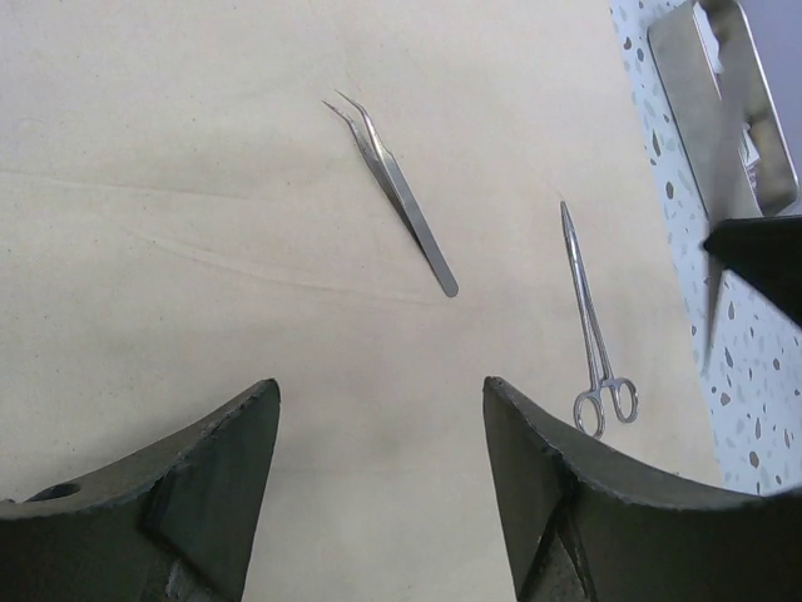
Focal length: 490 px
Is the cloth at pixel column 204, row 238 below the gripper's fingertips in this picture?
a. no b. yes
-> a. no
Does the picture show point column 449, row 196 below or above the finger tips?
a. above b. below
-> a. above
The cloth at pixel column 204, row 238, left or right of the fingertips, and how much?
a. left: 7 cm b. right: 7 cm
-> a. left: 7 cm
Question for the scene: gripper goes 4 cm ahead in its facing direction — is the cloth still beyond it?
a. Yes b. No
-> a. Yes
